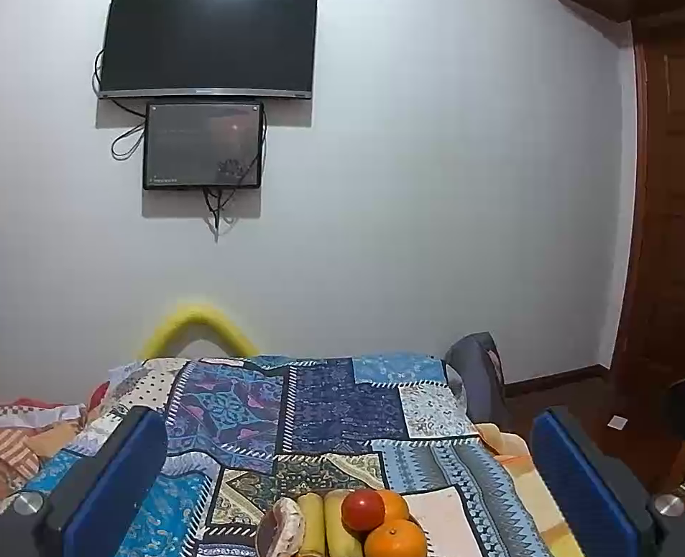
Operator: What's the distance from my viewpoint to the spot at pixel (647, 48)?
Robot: 5.5 ft
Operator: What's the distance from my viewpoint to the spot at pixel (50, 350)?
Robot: 4.5 ft
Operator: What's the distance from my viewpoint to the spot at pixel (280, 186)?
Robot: 5.0 ft
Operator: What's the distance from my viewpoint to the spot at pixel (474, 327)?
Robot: 6.1 ft
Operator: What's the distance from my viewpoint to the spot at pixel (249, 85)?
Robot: 4.4 ft
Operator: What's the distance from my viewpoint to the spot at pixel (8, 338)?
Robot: 4.3 ft
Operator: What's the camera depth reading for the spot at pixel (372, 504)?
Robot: 1.4 ft
